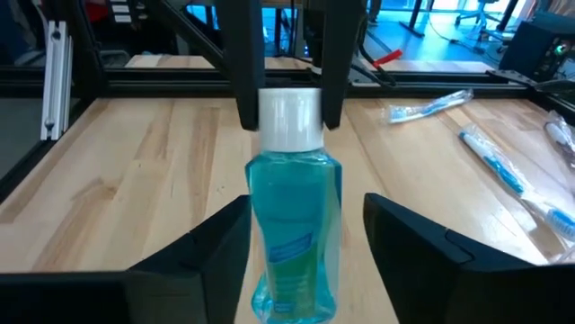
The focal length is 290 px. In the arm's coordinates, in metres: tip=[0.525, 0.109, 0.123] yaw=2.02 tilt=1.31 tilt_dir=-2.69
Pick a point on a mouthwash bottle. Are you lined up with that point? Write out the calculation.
Mouthwash bottle: at (294, 224)
Where the gripper would land, going straight down: (314, 209)
Offset right in the image ≈ -0.008 m
Offset up in the image ≈ -0.007 m
Image right, in the arm's axes = (cos(yaw), sin(yaw)) = (cos(2.02), sin(2.02)) = (-0.434, 0.901)
Image up, in the arm's axes = (-sin(yaw), cos(yaw)) = (-0.901, -0.434)
Move = offset right × image right + offset up × image up = -0.008 × (-0.434, 0.901) + (-0.007) × (-0.901, -0.434) = (0.010, -0.004) m
New position = tip + move = (0.525, 0.109) + (0.010, -0.004) = (0.535, 0.105) m
Distance to move = √(0.010² + (-0.004)²) = 0.011 m
Lined up (within 0.02 m)? 0.011 < 0.02, so yes
